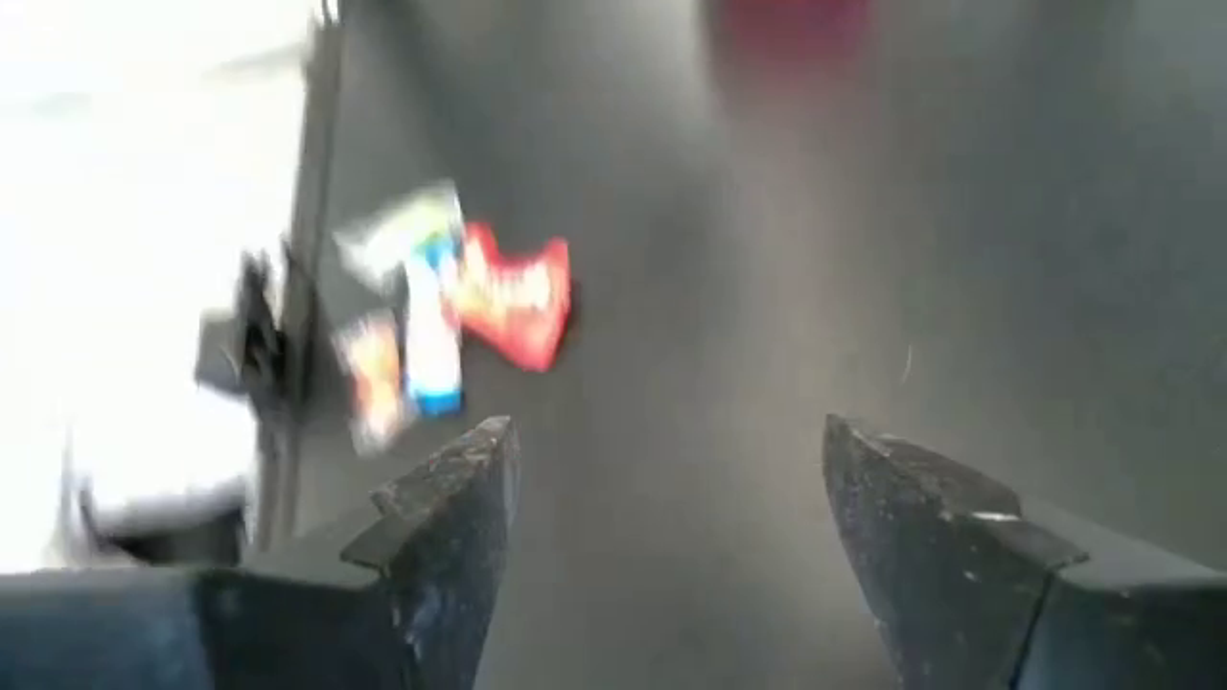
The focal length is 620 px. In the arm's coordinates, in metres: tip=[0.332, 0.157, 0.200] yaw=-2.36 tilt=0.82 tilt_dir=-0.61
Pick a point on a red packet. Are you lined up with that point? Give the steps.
Red packet: pixel (512, 290)
Spot straight below the gripper: (717, 564)
Error right in the picture: about -0.098 m
Error up in the picture: about 0.140 m
Picture right, in the arm's axes = (cos(yaw), sin(yaw)) = (cos(-2.36), sin(-2.36)) = (-0.710, -0.704)
Picture up, in the arm's axes = (-sin(yaw), cos(yaw)) = (0.704, -0.710)
Move = error right * picture right + error up * picture up = -0.098 * (-0.710, -0.704) + 0.140 * (0.704, -0.710) = (0.168, -0.030) m
Goal = tip + move = (0.332, 0.157) + (0.168, -0.030) = (0.500, 0.127) m
Length of the move = sqrt(0.168^2 + (-0.030)^2) = 0.171 m
Lined up (within 0.02 m)? 0.171 >= 0.02, so no
